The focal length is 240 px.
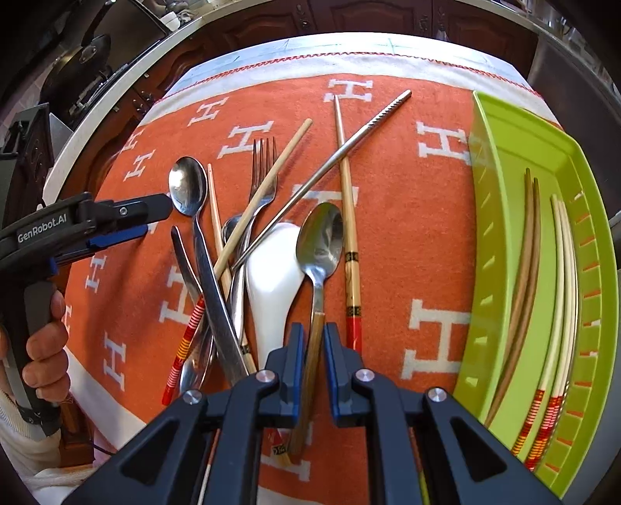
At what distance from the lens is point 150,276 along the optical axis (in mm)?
170

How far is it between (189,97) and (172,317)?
1.099 feet

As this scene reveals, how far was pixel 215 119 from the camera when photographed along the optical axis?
0.217m

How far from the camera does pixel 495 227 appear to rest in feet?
0.302

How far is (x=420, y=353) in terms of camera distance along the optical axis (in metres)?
0.115

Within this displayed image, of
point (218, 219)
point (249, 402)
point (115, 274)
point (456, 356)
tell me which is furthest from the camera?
point (115, 274)

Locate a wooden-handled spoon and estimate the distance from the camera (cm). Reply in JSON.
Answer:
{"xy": [319, 249], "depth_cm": 13.5}

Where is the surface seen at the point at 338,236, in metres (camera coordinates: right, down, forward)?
(0.016, -0.018, 0.138)

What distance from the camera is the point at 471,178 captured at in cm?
13.6

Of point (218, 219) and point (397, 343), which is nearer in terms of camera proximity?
point (397, 343)

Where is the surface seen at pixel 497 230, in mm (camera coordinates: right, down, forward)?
(91, -18, 89)

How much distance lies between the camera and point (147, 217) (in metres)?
0.124

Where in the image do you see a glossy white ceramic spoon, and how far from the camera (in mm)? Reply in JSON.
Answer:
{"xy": [272, 272], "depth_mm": 129}

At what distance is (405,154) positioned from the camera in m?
0.152

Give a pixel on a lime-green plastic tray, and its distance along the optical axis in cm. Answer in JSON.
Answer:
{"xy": [501, 218], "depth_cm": 8.4}

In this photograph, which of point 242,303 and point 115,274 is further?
point 115,274

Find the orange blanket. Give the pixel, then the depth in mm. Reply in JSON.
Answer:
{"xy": [408, 233], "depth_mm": 136}

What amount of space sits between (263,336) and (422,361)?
88mm

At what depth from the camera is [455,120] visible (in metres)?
0.153

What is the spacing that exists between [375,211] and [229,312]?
10.9cm

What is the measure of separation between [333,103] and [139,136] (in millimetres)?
320
